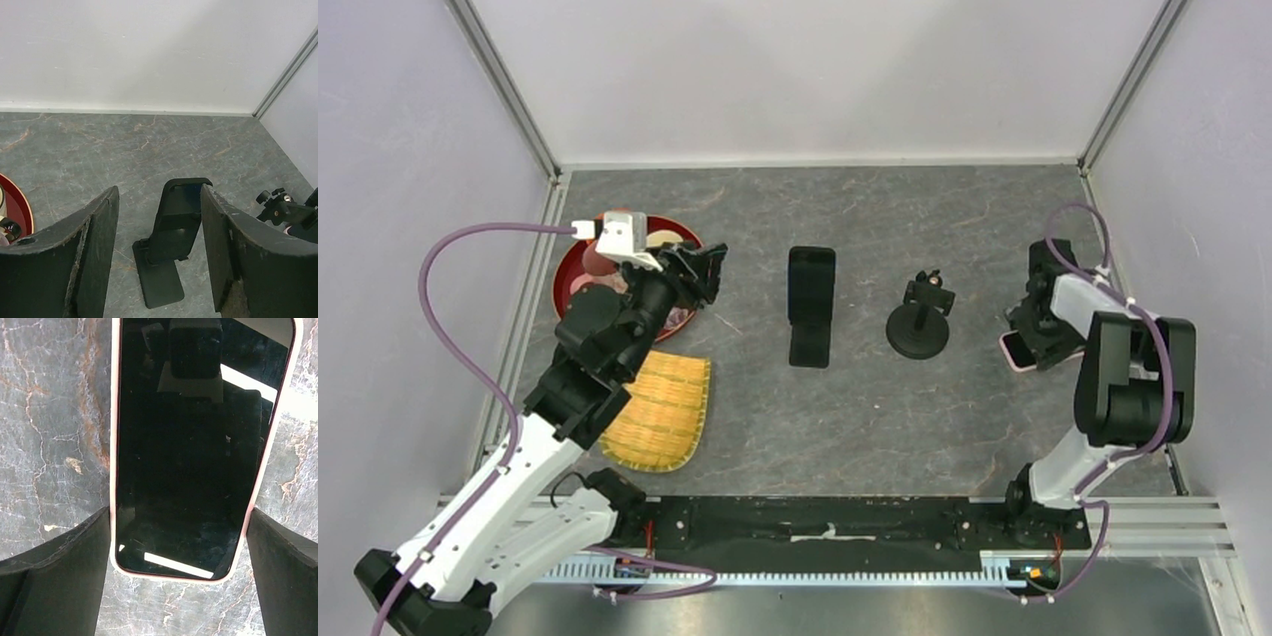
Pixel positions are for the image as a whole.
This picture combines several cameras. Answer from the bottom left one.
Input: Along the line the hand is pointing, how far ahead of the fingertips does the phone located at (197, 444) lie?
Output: Along where the gripper points, the separation between its tips and the phone located at (197, 444) is 0.3 in.
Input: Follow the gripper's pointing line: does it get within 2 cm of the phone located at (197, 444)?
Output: No
